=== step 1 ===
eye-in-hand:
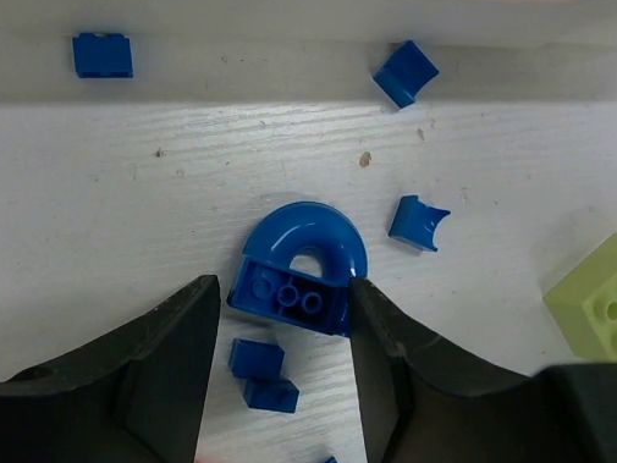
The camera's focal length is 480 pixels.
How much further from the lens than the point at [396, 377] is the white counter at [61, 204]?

Something like 0.065 meters.

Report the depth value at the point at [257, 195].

Close to 0.160 meters.

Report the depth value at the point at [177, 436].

0.103 meters, roughly.

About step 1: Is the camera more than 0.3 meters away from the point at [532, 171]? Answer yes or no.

no

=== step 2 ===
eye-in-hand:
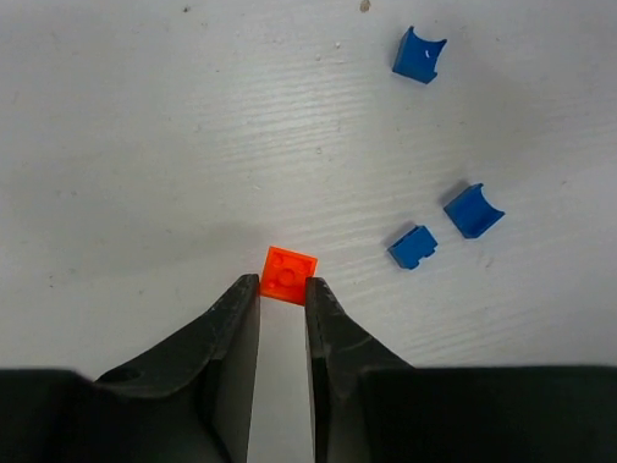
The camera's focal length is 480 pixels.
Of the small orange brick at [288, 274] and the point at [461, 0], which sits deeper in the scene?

The point at [461, 0] is the farther one.

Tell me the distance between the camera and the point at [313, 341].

Looks like 0.093 meters.

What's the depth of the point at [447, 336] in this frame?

The camera is 0.192 meters from the point at [447, 336].

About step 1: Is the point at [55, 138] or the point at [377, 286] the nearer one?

Pretty sure it's the point at [55, 138].

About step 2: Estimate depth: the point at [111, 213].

0.177 meters.

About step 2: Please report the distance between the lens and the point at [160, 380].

About 0.071 meters from the camera.

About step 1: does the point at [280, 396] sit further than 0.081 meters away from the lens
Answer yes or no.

yes

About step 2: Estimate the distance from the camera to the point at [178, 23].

Estimated at 0.183 meters.

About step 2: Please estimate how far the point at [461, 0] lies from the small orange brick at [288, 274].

0.139 meters or so.

